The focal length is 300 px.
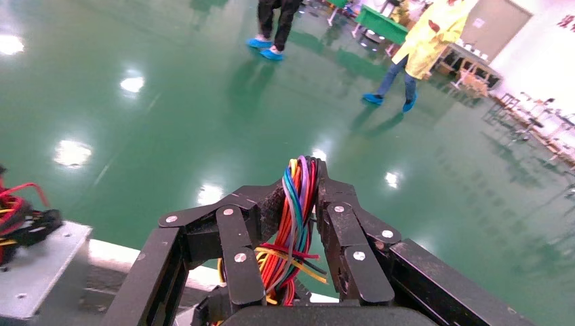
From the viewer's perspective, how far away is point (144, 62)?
207.4cm

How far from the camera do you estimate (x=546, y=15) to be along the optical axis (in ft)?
16.679

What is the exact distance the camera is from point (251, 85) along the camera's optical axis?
2480 millimetres

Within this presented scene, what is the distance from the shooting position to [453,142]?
3.435m

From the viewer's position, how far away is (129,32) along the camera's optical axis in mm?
2248

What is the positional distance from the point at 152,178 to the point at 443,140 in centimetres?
309.7

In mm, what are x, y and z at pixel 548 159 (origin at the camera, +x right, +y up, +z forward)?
(3866, 93, 4379)

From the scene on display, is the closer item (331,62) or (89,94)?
(89,94)

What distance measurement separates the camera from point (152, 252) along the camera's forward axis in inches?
3.58

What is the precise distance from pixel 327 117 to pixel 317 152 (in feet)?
1.845

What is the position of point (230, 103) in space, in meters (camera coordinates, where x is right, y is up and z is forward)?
(-0.436, 0.459, 2.169)

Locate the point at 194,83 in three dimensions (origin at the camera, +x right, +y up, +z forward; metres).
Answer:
(-0.696, 0.605, 2.152)

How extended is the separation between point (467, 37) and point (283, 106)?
17.436 ft

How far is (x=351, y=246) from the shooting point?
9.3 centimetres

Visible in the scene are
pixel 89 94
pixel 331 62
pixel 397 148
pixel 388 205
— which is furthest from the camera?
pixel 331 62

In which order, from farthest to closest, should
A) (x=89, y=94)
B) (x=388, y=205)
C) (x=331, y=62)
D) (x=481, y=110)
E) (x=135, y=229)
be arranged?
1. (x=481, y=110)
2. (x=331, y=62)
3. (x=388, y=205)
4. (x=89, y=94)
5. (x=135, y=229)

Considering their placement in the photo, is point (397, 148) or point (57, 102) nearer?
point (57, 102)

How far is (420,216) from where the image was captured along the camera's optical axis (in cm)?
215.7

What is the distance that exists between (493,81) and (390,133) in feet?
14.112

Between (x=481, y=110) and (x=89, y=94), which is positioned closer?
(x=89, y=94)

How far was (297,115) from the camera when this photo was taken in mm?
2453

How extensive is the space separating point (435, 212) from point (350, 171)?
746 millimetres

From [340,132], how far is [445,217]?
1068 mm
